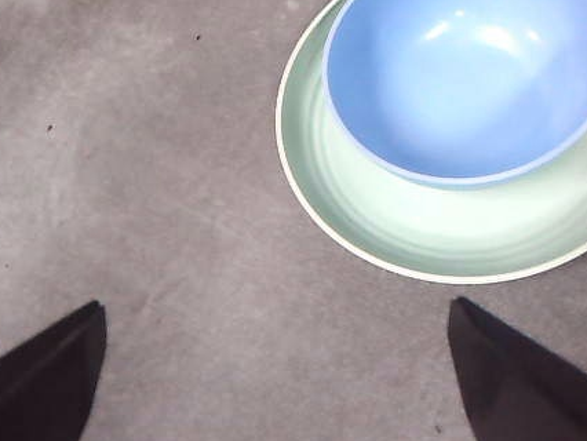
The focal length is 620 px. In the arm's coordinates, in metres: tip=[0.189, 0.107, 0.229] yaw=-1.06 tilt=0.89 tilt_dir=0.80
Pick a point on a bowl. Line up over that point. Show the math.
Bowl: pixel (469, 54)
Where the gripper would land: (421, 419)
Gap right in the image ~ 0.049 m
Gap up in the image ~ 0.195 m
Image right, in the arm's axes = (cos(yaw), sin(yaw)) = (cos(-1.06), sin(-1.06)) = (0.489, -0.872)
Image up, in the arm's axes = (-sin(yaw), cos(yaw)) = (0.872, 0.489)
Move = gap right * image right + gap up * image up = 0.049 * (0.489, -0.872) + 0.195 * (0.872, 0.489) = (0.194, 0.053) m
Goal = tip + move = (0.189, 0.107) + (0.194, 0.053) = (0.383, 0.160) m
Distance to move = sqrt(0.194**2 + 0.053**2) = 0.201 m
Lined up to begin with (within 0.02 m)? 0.201 >= 0.02, so no
